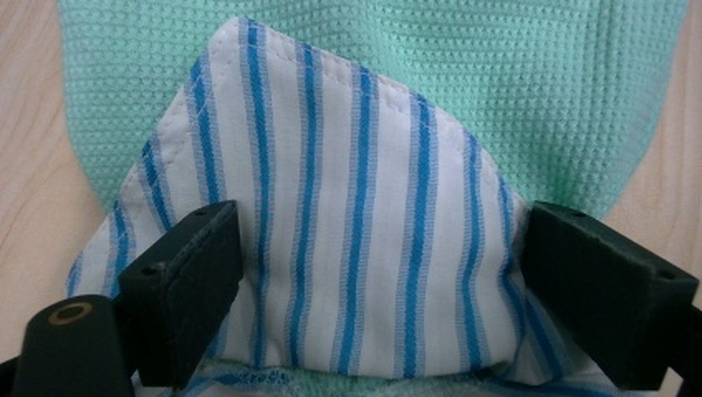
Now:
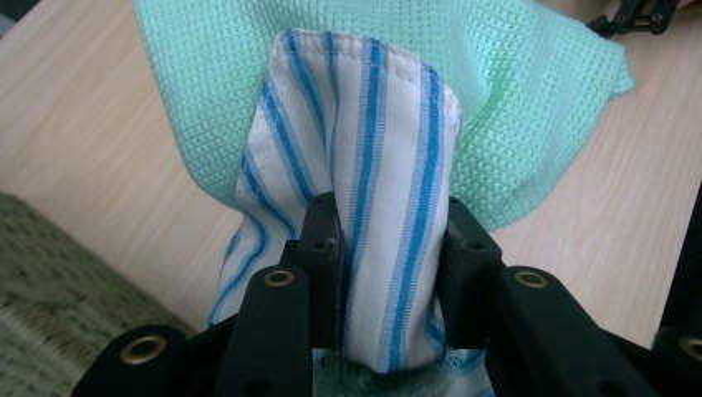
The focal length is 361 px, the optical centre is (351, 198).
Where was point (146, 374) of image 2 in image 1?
on the gripper
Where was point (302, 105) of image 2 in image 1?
moved
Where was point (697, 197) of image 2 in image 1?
out of view
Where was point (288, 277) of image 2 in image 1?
on the gripper
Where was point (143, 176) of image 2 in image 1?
out of view
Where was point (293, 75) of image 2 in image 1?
moved
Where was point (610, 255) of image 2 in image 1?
out of view
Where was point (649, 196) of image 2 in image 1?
out of view
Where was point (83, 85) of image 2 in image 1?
out of view
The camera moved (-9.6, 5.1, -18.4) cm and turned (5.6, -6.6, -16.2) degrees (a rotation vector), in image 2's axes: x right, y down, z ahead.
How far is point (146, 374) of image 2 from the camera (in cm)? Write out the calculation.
Same point in image 1: it moves with the camera, so can't triangulate
Depth by eye ≈ 5.1 cm
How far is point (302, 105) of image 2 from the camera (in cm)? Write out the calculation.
Same point in image 1: it moved, so can't triangulate
Depth by eye ≈ 9.3 cm
